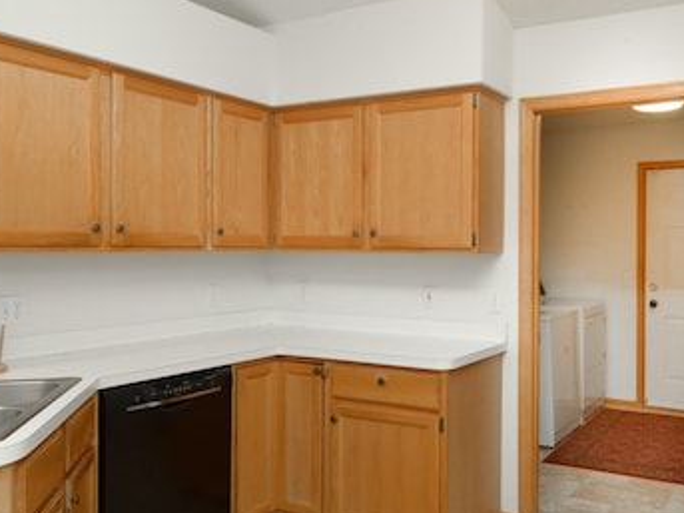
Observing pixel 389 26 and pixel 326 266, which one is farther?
pixel 326 266

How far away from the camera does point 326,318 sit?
12.4 feet

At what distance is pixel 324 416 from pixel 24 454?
4.73 ft

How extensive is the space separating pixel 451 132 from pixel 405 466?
150 cm

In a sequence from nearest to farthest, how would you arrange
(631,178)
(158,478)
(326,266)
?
(158,478), (326,266), (631,178)

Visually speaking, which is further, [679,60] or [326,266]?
[326,266]

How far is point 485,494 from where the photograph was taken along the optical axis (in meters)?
3.06

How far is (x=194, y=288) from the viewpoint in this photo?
11.9 feet

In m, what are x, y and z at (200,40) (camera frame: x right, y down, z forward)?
(-0.64, -1.00, 3.17)

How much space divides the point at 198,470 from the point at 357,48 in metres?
2.04

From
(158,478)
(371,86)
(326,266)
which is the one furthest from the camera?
(326,266)

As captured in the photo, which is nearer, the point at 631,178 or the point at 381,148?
the point at 381,148

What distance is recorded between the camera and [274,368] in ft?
10.3

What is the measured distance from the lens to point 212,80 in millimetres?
3224

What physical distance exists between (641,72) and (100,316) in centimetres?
272

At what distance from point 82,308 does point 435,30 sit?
2.02m

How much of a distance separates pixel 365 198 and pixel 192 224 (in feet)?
2.67

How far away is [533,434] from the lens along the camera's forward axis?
3.16 metres

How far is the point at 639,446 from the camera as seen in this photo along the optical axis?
4.27 meters

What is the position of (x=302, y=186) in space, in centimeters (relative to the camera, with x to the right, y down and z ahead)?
(-19, -37, 348)

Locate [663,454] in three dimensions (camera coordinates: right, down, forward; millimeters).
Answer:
(2125, 1314, 4076)

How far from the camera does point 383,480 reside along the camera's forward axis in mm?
2890

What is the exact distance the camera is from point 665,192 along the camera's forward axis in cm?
503
